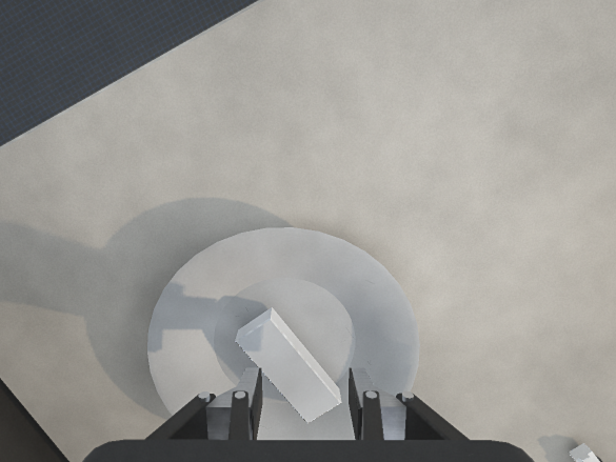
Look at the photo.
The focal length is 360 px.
Depth to the block @ (289, 365), please. Tell me briefly.
Answer: 198 mm.
please estimate depth for the plate @ (309, 300)
Tell me briefly.
Answer: Approximately 205 mm.
whats closer to the camera pixel (103, 428) or pixel (165, 336)
Tell me briefly.
Answer: Pixel (165, 336) is closer to the camera.
Depth estimate for pixel (320, 419), please. Tell me briefly.
Answer: It's 219 mm away.
How far back from the lens is pixel (130, 205)? Tell me briefly.
Answer: 192 mm from the camera.
How far is pixel (480, 280) from me, looking through this camera? Tell me briefly.
Answer: It's about 210 mm away.
